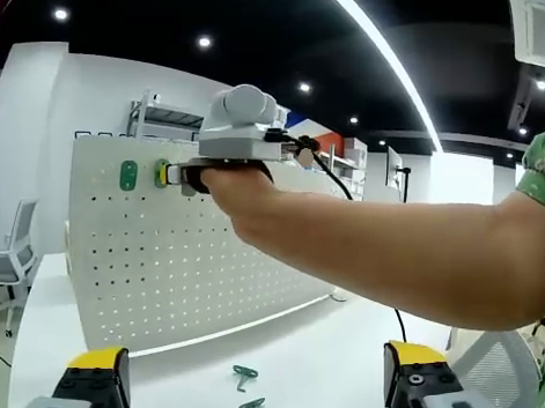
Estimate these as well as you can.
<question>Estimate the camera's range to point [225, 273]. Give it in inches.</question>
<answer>17.7 in.</answer>
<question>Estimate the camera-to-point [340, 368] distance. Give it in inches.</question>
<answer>14.8 in.</answer>
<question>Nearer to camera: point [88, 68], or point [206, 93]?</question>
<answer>Point [88, 68].</answer>
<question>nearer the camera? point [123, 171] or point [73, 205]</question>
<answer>Point [73, 205].</answer>
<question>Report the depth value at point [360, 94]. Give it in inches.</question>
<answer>142.7 in.</answer>
